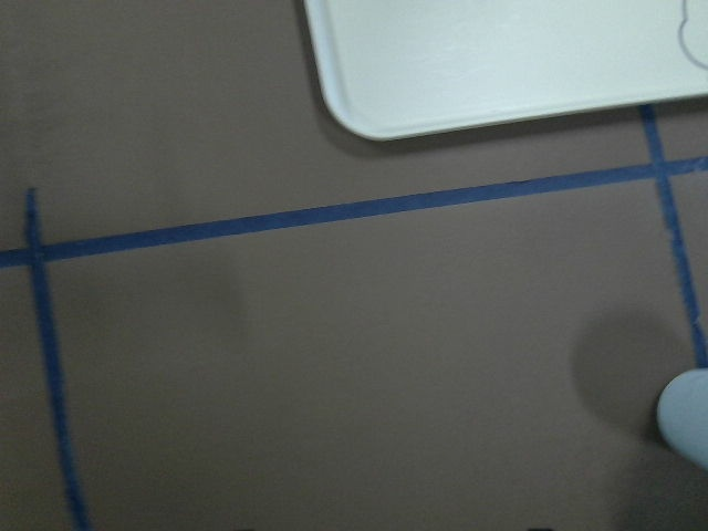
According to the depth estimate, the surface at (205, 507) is 302 millimetres from the camera.
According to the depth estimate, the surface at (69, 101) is 312 millimetres from the camera.
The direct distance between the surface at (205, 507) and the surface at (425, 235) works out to 210 millimetres.
